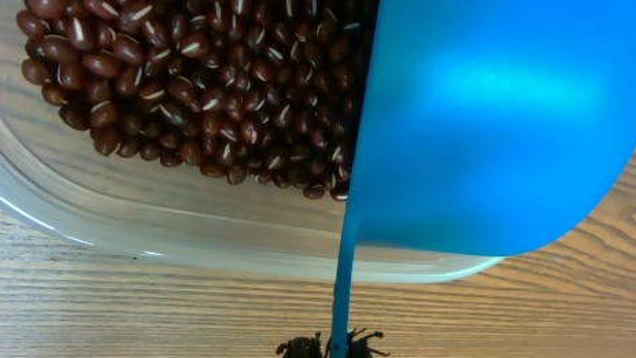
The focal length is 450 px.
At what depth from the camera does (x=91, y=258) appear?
184 millimetres

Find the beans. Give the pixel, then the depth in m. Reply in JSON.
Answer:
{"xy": [192, 66], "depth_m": 0.117}

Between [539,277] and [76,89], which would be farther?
[539,277]

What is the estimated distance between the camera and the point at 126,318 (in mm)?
204

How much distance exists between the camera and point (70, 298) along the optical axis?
0.191 metres

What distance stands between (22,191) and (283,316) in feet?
0.421

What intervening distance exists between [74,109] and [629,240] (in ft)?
1.048

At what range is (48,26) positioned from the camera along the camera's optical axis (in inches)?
4.11

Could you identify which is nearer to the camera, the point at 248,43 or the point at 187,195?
the point at 248,43

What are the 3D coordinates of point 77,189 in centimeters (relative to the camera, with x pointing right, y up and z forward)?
(-8.9, -0.4, 16.9)

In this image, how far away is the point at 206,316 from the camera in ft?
0.707

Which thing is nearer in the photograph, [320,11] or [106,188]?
[320,11]

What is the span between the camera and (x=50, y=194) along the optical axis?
0.548ft

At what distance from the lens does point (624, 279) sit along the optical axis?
301 mm

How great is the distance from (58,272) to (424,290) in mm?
180

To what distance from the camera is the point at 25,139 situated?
156 millimetres

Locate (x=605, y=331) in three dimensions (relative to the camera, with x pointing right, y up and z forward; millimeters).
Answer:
(226, -120, 331)

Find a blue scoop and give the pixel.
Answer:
(507,106)

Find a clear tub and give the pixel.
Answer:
(84,216)
